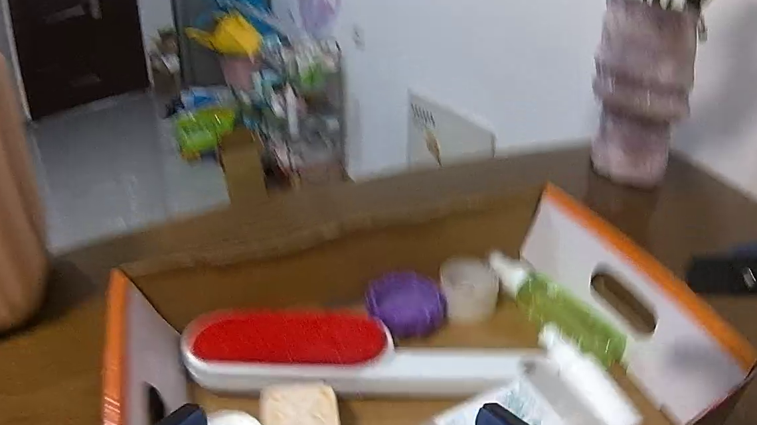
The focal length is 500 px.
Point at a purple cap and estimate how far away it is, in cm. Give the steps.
Position in the image: (406, 302)
Endpoints: (366, 304), (445, 304)
Span in pixels = 445 − 366 = 79 px
True span ≈ 5.6 cm
Depth = focal length × true span ÷ span in pixels = 500 × 5.6 ÷ 79 = 35.4 cm
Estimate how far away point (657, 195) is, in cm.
53.1
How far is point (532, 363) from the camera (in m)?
0.289
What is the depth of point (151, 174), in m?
2.529
